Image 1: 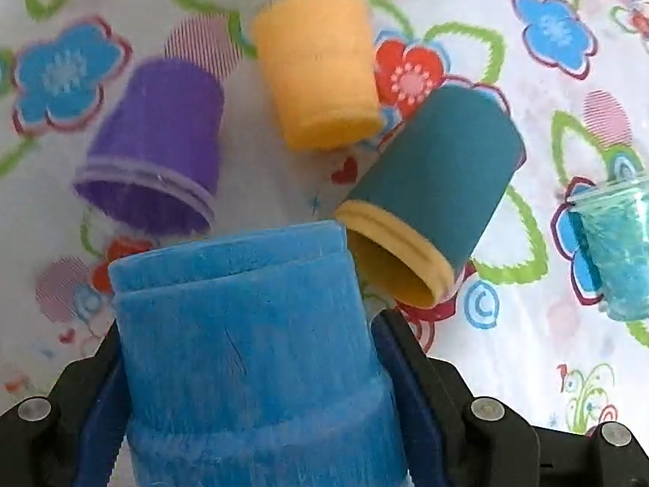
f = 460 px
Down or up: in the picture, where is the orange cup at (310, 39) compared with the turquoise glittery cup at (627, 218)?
up
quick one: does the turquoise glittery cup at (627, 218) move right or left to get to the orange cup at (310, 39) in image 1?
left
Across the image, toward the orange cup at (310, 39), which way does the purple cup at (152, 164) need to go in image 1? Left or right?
right
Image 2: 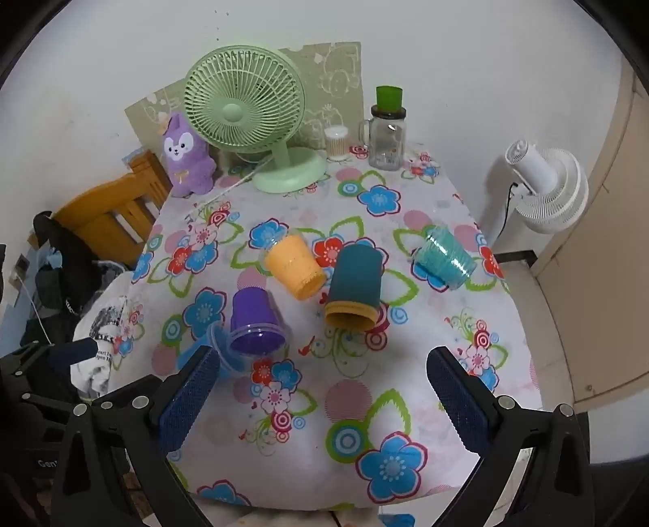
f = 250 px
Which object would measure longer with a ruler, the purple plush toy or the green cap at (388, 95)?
purple plush toy
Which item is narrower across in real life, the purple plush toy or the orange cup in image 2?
orange cup
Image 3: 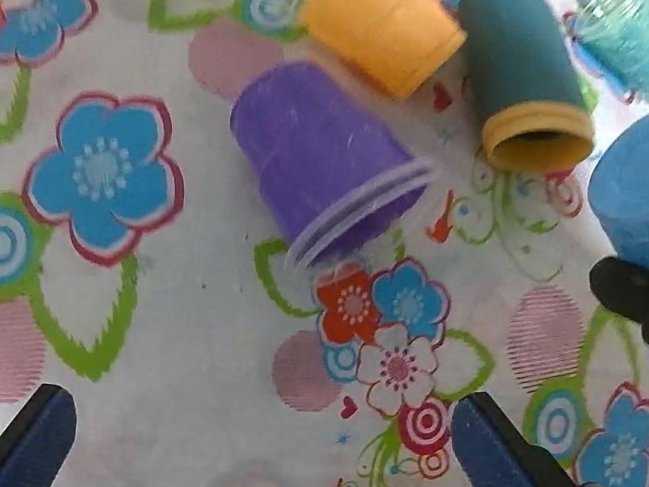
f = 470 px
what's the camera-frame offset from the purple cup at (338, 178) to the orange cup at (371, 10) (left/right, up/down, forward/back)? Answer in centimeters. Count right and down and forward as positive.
(2.5, -8.9, 3.4)
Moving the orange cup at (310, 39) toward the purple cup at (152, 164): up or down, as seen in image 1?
down
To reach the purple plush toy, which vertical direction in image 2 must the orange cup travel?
up
